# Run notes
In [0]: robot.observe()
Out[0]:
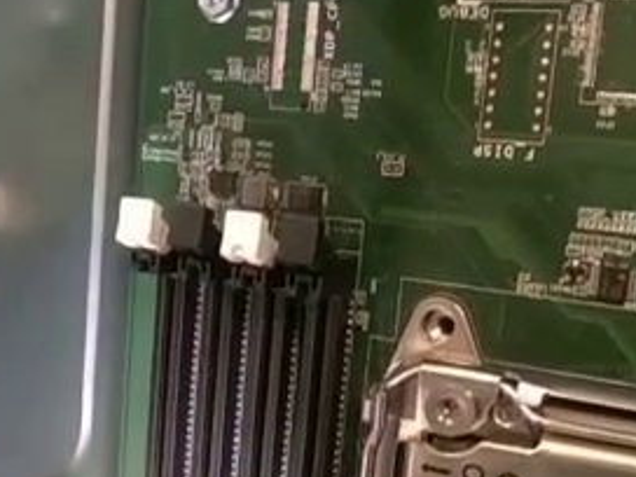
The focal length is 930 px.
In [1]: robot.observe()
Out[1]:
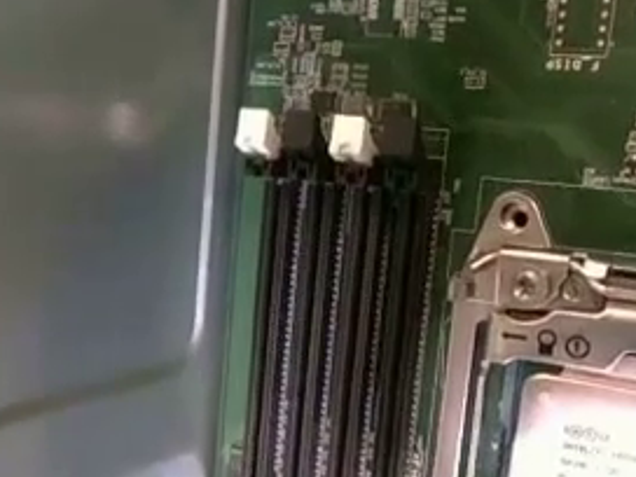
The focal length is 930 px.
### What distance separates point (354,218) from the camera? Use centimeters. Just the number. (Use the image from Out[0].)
15.9

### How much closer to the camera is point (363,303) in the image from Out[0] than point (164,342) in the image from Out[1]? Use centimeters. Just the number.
3.3

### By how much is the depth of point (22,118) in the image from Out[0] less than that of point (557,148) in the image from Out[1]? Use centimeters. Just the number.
2.7

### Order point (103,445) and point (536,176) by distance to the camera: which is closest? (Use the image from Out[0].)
point (536,176)

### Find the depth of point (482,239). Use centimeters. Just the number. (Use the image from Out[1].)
18.3

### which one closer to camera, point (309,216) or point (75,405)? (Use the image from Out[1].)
point (75,405)

